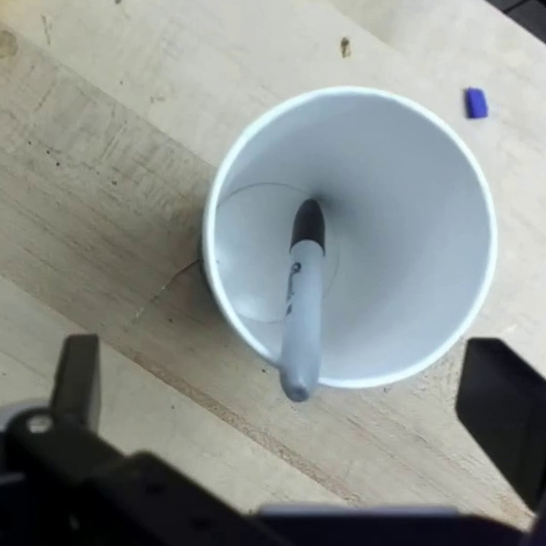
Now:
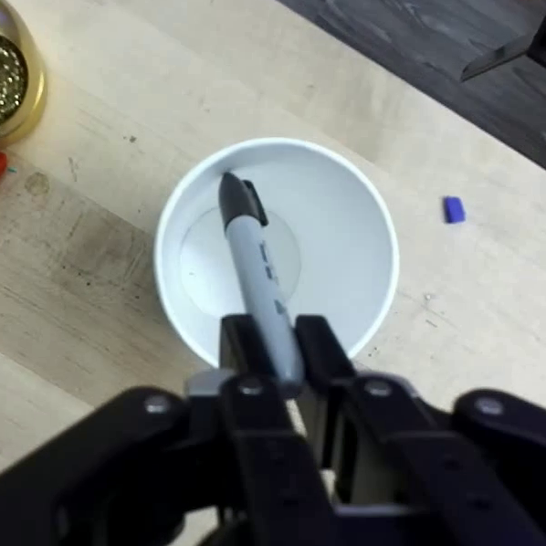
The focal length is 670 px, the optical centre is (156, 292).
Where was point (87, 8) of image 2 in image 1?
out of view
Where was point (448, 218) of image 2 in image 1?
[470, 113]
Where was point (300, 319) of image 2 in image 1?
moved
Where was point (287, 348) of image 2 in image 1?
moved
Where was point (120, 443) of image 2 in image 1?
on the gripper
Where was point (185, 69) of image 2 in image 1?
out of view
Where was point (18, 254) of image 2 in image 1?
out of view
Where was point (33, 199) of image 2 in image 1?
out of view
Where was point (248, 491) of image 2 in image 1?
on the gripper
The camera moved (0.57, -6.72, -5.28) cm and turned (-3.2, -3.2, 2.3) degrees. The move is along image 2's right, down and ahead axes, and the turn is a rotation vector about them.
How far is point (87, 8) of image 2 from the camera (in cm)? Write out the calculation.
Match in image 1: out of view, so can't triangulate
Estimated depth ≈ 34.0 cm
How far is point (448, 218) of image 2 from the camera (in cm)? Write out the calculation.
Match in image 1: (470, 113)
Lens distortion: small
Without the rotation = (470, 113) rotated by (3.2, 3.2, -2.3) degrees = (514, 53)
Parallax in y = 53 − 218 = -165 px
Pixels from centre = 53 − 292 = -239 px
Depth = (focal length × move down − pixels from centre × move ahead) / parallax = (670 × (-6.72) − (-239) × (-5.28)) / (-165) = (-4502.4 − 1261.92) / (-165) = -5764.32 / (-165) = 34.9 cm
